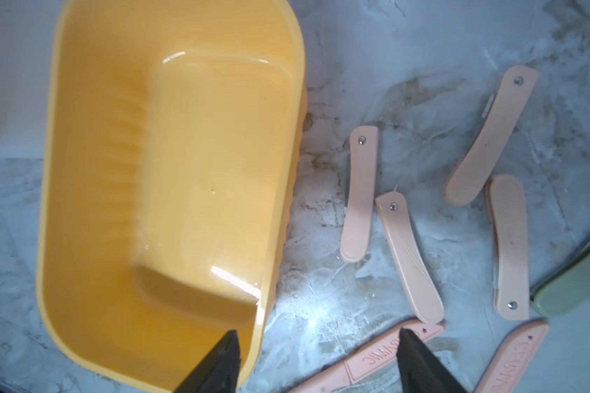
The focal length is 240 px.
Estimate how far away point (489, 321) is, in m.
0.18
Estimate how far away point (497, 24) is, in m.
0.17
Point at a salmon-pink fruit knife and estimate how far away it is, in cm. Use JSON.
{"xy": [377, 353], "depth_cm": 19.1}
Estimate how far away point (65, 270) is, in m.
0.17
